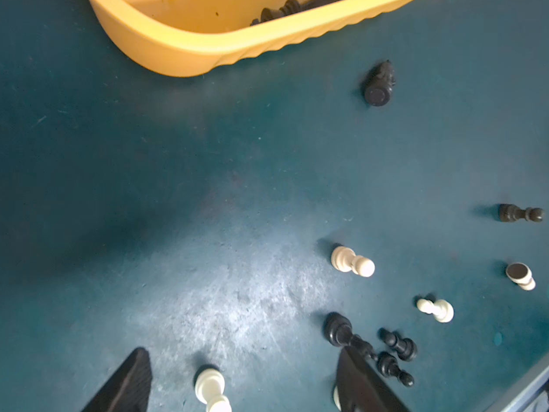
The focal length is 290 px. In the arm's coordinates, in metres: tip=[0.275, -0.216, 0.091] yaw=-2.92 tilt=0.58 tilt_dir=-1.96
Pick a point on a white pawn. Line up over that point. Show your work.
White pawn: at (346, 261)
Going straight down, the gripper lands at: (195, 297)
Offset right in the image ≈ 0.096 m
Offset up in the image ≈ 0.015 m
Image right, in the arm's axes = (cos(yaw), sin(yaw)) = (cos(-2.92), sin(-2.92)) = (-0.976, -0.220)
Image up, in the arm's axes = (-sin(yaw), cos(yaw)) = (0.220, -0.976)
Move = offset right × image right + offset up × image up = 0.096 × (-0.976, -0.220) + 0.015 × (0.220, -0.976) = (-0.090, -0.036) m
Goal = tip + move = (0.275, -0.216) + (-0.090, -0.036) = (0.185, -0.252) m
Distance to move = √((-0.090)² + (-0.036)²) = 0.097 m
Lined up already (within 0.02 m)? 0.097 ≥ 0.02, so no
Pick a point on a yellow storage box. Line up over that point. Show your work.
Yellow storage box: at (177, 4)
Going straight down, the gripper lands at: (195, 297)
Offset right in the image ≈ -0.011 m
Offset up in the image ≈ 0.151 m
Image right, in the arm's axes = (cos(yaw), sin(yaw)) = (cos(-2.92), sin(-2.92)) = (-0.976, -0.220)
Image up, in the arm's axes = (-sin(yaw), cos(yaw)) = (0.220, -0.976)
Move = offset right × image right + offset up × image up = -0.011 × (-0.976, -0.220) + 0.151 × (0.220, -0.976) = (0.044, -0.145) m
Goal = tip + move = (0.275, -0.216) + (0.044, -0.145) = (0.319, -0.361) m
Distance to move = √(0.044² + (-0.145)²) = 0.152 m
Lined up already (within 0.02 m)? 0.152 ≥ 0.02, so no
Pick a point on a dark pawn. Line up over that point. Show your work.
Dark pawn: at (512, 213)
Going straight down, the gripper lands at: (195, 297)
Offset right in the image ≈ 0.271 m
Offset up in the image ≈ 0.042 m
Image right, in the arm's axes = (cos(yaw), sin(yaw)) = (cos(-2.92), sin(-2.92)) = (-0.976, -0.220)
Image up, in the arm's axes = (-sin(yaw), cos(yaw)) = (0.220, -0.976)
Move = offset right × image right + offset up × image up = 0.271 × (-0.976, -0.220) + 0.042 × (0.220, -0.976) = (-0.255, -0.101) m
Goal = tip + move = (0.275, -0.216) + (-0.255, -0.101) = (0.020, -0.317) m
Distance to move = √((-0.255)² + (-0.101)²) = 0.274 m
Lined up already (within 0.02 m)? 0.274 ≥ 0.02, so no
